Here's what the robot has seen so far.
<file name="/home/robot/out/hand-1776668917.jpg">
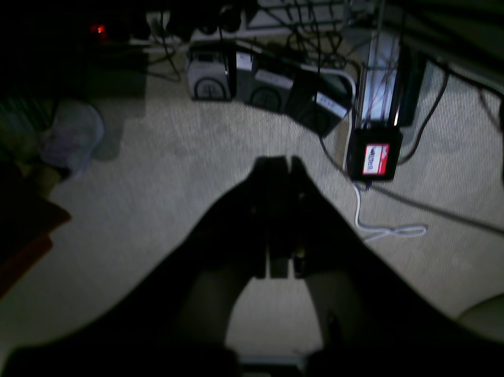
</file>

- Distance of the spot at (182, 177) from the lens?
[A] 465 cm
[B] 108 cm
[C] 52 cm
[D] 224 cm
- C
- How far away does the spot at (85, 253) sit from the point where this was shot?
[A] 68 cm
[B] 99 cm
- A
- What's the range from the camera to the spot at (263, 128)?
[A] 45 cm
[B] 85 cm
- A
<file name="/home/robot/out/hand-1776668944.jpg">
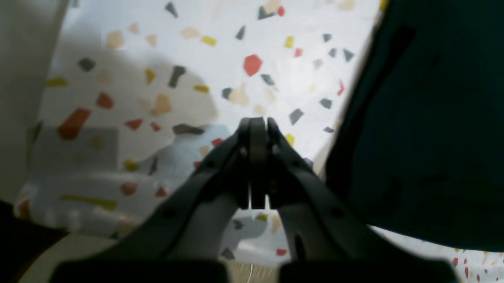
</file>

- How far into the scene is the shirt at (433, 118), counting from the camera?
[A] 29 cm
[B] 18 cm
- B
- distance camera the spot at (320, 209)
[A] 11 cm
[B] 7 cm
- B
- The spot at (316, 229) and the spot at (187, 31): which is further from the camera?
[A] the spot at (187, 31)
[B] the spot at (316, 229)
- A
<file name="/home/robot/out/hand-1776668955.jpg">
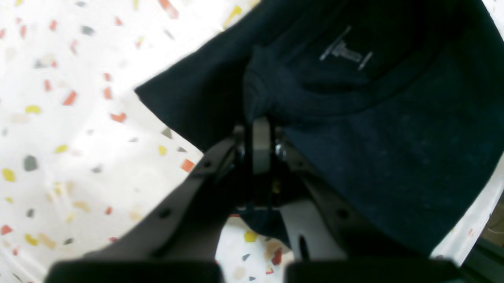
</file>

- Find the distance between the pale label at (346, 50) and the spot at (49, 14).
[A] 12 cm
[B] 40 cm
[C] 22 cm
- C
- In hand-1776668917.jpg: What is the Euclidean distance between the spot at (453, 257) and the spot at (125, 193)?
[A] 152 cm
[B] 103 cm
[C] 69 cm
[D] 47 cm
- C
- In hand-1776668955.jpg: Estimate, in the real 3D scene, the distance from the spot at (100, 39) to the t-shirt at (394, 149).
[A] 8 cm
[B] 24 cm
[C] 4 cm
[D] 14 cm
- B
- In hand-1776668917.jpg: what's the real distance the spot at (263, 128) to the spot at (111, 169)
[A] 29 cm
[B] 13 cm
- A
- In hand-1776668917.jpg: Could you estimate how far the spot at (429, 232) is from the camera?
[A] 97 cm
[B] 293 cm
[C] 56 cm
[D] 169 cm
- C
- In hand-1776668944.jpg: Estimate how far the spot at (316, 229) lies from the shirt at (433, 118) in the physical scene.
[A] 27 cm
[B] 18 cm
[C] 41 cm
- B
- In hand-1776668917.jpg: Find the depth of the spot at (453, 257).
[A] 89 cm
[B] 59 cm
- B
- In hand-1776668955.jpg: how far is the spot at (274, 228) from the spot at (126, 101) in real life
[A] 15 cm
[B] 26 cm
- A
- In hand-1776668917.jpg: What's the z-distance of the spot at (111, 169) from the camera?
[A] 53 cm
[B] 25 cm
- A
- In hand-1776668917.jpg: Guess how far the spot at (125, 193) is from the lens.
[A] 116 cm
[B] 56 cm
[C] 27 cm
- B
